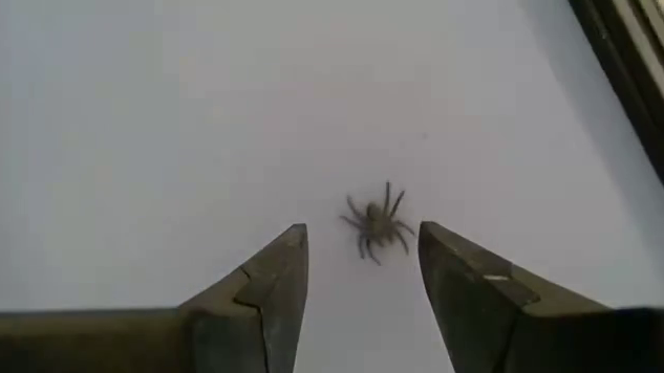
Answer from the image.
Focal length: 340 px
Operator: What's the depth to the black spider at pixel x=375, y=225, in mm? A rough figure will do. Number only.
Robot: 157
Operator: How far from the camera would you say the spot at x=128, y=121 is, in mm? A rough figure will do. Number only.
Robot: 152
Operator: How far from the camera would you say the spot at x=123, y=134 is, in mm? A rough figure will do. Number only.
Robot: 151
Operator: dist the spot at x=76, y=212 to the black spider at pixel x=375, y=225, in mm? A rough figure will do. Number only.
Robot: 131
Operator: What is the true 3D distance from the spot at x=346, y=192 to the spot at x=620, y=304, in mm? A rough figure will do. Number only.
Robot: 143
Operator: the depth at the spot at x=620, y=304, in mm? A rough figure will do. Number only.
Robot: 163
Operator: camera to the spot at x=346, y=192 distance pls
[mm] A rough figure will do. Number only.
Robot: 158
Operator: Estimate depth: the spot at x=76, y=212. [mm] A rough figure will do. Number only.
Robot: 145
